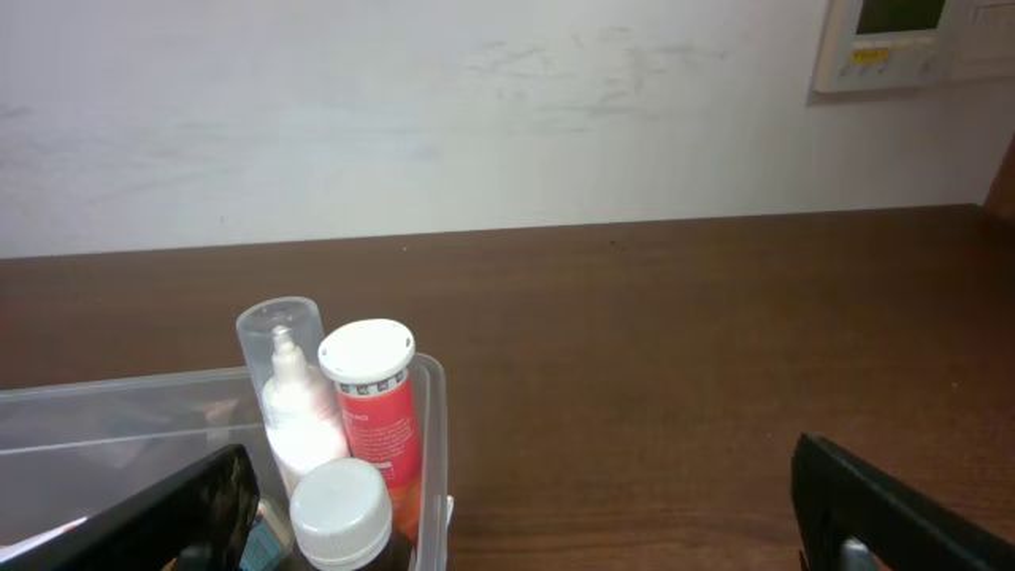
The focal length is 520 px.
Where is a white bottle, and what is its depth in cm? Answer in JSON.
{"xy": [308, 443], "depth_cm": 19.9}
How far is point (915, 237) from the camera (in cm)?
55.6
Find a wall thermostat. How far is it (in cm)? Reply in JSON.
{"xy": [896, 42], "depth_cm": 53.2}
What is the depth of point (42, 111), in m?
0.561
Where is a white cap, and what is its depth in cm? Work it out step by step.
Pixel: (340, 505)
Endpoints: (293, 529), (389, 502)
Size in the image = √((389 − 293)² + (529 − 502)²) = 100 px
True size ≈ 2.9 cm
Distance = focal length × true size / size in the image = 520 × 2.9 / 100 = 15.1 cm
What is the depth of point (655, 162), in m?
0.602
